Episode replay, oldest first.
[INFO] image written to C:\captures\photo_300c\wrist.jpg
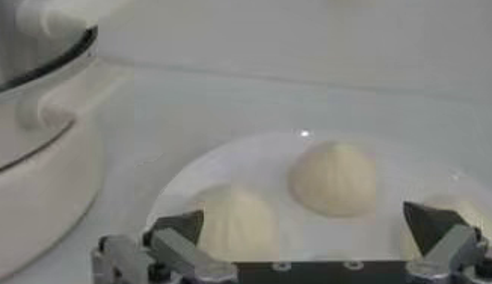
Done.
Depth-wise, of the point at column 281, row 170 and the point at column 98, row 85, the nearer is the point at column 98, row 85.
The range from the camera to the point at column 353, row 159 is 462 mm.
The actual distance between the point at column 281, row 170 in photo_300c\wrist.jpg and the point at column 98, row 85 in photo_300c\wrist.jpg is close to 207 mm.
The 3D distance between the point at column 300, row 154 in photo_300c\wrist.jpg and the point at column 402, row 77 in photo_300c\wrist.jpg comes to 261 mm.
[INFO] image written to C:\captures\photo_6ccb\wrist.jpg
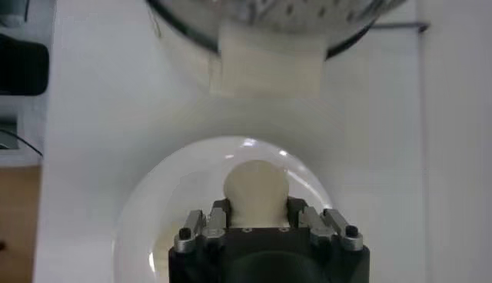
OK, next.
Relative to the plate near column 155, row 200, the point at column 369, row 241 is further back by 64 mm.
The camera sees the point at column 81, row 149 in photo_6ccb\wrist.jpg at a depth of 345 mm.
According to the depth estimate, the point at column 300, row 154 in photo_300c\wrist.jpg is 501 mm from the camera.
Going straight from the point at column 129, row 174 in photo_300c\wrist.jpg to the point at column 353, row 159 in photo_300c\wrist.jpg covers 219 mm.
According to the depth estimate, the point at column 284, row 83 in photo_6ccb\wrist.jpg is 196 mm from the camera.
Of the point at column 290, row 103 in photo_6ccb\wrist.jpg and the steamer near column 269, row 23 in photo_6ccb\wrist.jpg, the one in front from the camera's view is the steamer near column 269, row 23 in photo_6ccb\wrist.jpg.
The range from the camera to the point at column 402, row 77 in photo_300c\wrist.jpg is 678 mm.
